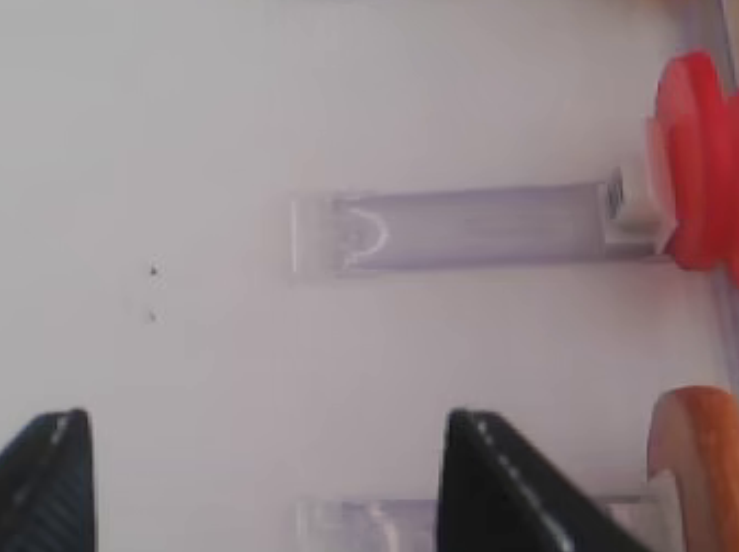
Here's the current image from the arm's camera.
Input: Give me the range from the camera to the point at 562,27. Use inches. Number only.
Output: 19.0
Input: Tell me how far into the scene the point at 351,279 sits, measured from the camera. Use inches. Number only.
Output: 17.7
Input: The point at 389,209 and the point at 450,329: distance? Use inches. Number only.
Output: 2.3
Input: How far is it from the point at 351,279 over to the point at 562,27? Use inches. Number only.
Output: 5.8
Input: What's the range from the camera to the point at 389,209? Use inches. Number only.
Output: 18.1
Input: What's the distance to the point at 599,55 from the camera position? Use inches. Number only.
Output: 18.8
